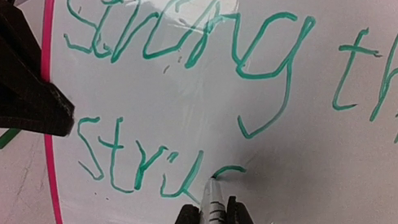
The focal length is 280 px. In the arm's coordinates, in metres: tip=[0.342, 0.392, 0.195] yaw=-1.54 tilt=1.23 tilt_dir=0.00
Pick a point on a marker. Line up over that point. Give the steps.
Marker: at (214, 197)
Going straight down, the gripper lands at: (218, 214)
Gap right in the image ≈ -0.001 m
Gap up in the image ≈ 0.009 m
Image right, in the arm's axes = (cos(yaw), sin(yaw)) = (cos(-1.54), sin(-1.54)) = (0.031, -1.000)
Image up, in the arm's axes = (-sin(yaw), cos(yaw)) = (1.000, 0.031)
Move = gap right × image right + gap up × image up = -0.001 × (0.031, -1.000) + 0.009 × (1.000, 0.031) = (0.009, 0.001) m
Goal = tip + move = (0.342, 0.392) + (0.009, 0.001) = (0.351, 0.393) m
Distance to move = √(0.009² + 0.001²) = 0.009 m
Already lined up (within 0.02 m)? 0.009 < 0.02, so yes
